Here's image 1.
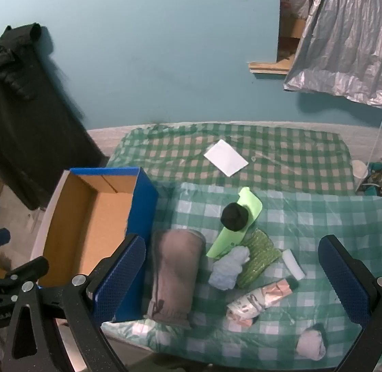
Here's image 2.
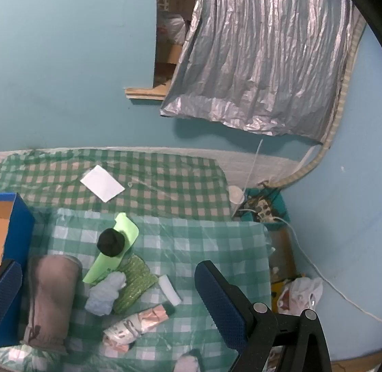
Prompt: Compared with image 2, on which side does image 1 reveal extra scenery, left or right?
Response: Left.

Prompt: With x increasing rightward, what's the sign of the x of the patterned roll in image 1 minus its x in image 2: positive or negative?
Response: Positive.

